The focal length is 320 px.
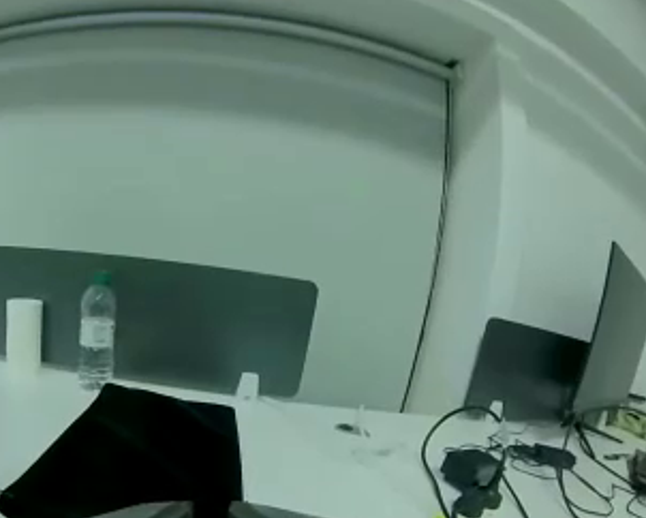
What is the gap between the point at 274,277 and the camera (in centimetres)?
61.2

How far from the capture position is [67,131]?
73.7cm

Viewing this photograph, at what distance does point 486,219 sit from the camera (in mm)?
895

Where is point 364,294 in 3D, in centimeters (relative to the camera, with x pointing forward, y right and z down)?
(95.6, 11.9, 9.7)

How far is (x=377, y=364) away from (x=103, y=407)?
30.36 inches

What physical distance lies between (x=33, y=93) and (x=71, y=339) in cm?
80.0

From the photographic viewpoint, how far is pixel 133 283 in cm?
52.9

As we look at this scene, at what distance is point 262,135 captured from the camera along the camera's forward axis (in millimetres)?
896

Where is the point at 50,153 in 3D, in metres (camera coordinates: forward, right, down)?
(0.717, -0.723, -0.353)

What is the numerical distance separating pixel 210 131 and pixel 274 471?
835 mm

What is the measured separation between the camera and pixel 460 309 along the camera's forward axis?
2.960 ft

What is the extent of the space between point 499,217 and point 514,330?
27.7cm

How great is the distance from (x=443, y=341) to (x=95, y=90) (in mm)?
1213

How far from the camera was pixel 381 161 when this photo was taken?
3.270 feet

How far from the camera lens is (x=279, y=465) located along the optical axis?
37.8cm

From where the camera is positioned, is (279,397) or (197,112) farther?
(197,112)

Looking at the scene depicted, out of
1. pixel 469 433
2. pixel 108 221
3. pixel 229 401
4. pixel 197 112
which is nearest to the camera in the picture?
pixel 229 401

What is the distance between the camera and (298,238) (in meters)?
0.906

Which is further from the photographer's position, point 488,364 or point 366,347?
point 366,347

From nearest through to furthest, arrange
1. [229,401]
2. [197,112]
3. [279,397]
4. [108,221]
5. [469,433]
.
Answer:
[229,401], [279,397], [469,433], [108,221], [197,112]

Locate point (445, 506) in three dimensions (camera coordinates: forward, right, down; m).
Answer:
(0.338, 0.174, 0.286)

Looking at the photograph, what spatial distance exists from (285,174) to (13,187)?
0.782 meters

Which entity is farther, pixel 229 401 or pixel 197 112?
pixel 197 112
